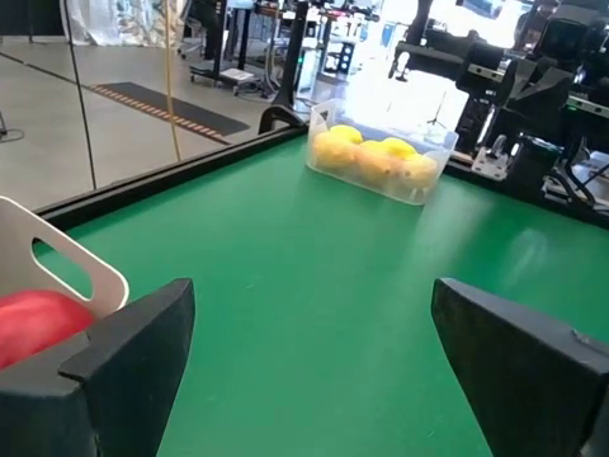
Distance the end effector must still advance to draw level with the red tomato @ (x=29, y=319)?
about 6.2 cm
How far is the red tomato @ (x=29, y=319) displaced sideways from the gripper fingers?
left 12.2 cm
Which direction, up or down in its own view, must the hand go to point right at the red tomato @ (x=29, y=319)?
down
